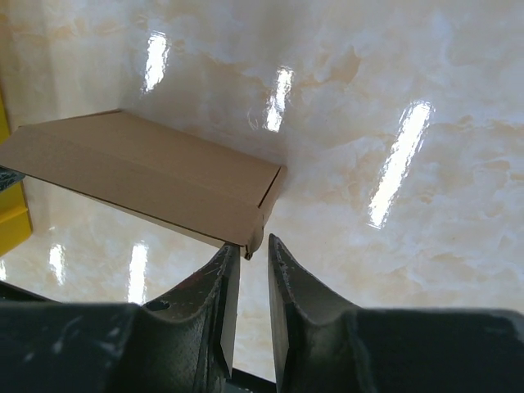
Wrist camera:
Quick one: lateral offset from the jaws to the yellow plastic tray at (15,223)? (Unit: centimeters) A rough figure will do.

Left: 21 centimeters

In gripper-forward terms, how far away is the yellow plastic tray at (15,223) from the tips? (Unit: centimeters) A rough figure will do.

8 centimeters

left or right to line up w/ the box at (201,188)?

Left

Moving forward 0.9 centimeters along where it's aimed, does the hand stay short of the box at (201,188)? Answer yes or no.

Yes

